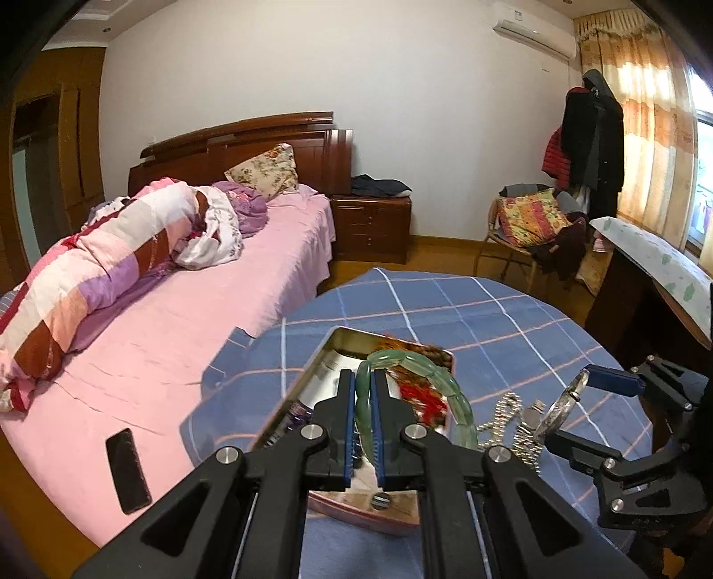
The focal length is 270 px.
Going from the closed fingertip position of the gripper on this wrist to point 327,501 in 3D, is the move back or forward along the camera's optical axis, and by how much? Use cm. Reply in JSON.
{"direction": "forward", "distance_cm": 2.8}

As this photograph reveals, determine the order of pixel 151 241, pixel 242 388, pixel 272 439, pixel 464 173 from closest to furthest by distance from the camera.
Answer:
pixel 272 439 < pixel 242 388 < pixel 151 241 < pixel 464 173

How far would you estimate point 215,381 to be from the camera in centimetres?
45.2

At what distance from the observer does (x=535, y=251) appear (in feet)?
3.957

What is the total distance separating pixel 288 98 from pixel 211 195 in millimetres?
1213

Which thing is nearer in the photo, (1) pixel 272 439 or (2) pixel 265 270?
(1) pixel 272 439

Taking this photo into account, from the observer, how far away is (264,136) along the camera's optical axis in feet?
5.272

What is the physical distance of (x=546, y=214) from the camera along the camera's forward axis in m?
1.244

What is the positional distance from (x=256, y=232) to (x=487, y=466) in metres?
1.281

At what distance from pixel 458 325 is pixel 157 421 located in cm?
55.5

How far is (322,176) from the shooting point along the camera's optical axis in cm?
172.5

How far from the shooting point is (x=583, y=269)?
177.9cm

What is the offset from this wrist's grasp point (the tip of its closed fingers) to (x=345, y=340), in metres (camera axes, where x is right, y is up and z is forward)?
(-0.017, -0.006, 0.210)

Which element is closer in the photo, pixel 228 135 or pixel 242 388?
pixel 242 388

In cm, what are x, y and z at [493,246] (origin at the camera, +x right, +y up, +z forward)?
(112.9, 51.5, 208.1)

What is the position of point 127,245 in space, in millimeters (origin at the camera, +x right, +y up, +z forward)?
(-719, 194, 609)

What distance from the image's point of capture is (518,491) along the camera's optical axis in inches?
2.02

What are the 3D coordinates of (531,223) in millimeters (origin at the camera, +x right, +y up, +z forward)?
(979, 475, 1282)

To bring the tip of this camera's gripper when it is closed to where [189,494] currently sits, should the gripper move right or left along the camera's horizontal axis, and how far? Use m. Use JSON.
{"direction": "left", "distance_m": 0.043}

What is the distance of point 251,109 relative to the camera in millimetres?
1593

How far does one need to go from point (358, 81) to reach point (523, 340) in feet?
6.818

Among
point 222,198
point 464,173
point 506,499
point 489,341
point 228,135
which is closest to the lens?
point 506,499

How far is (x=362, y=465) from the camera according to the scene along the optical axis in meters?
0.223

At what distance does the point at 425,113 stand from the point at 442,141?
0.260 m

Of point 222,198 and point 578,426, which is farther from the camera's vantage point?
point 222,198

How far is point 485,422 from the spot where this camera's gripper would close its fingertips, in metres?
0.220

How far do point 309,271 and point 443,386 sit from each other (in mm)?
1048
